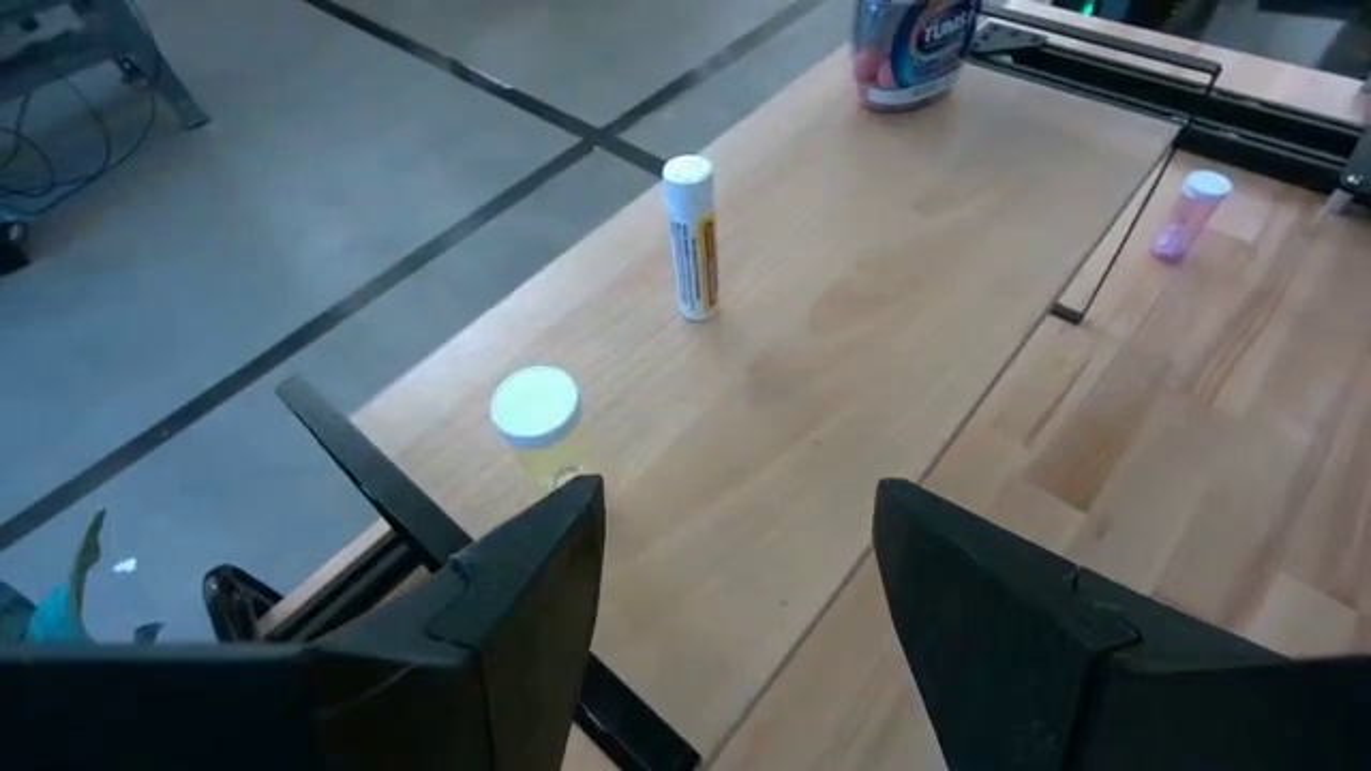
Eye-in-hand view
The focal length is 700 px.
[request] How wide is the white cap at pixel 536,403 from the gripper's point of view, in millimeters?
[reply] 27 millimetres wide.
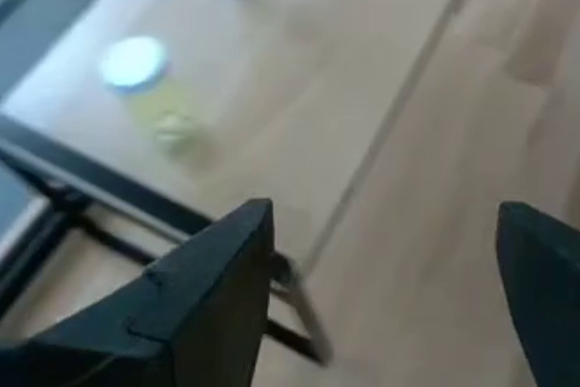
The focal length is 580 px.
[request] How wide is the yellow-labelled vial at pixel 133,64 from the gripper's point of view, in millimeters?
[reply] 24 millimetres wide.
